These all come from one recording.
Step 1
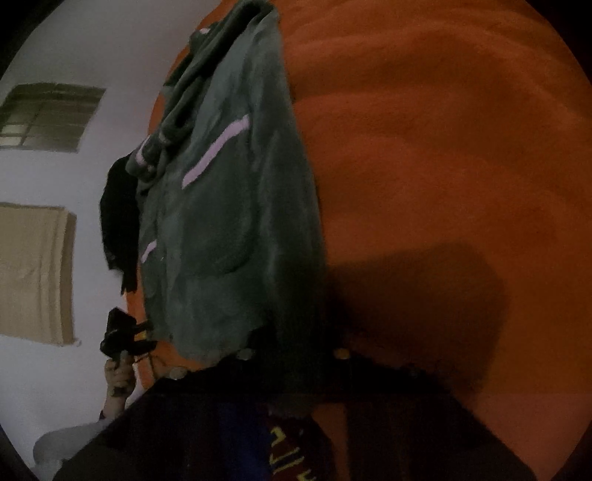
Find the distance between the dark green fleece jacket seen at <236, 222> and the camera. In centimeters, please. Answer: 15.8 cm
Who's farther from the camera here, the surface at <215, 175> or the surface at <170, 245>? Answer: the surface at <170, 245>
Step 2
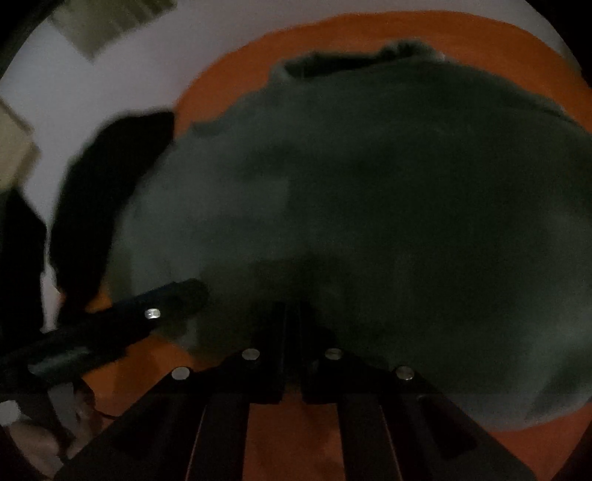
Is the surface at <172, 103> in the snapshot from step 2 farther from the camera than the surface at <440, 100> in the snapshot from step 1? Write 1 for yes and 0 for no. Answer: 1
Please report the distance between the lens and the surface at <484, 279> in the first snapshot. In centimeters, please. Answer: 6.7 cm
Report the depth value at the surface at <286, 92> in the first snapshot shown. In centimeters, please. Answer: 14.1 cm
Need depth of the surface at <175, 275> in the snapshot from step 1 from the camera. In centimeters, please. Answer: 24.8 cm
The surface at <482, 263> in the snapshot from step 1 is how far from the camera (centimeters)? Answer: 6.8 cm
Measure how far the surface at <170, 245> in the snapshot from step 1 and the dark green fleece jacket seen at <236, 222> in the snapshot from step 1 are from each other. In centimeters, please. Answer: 17.4 cm
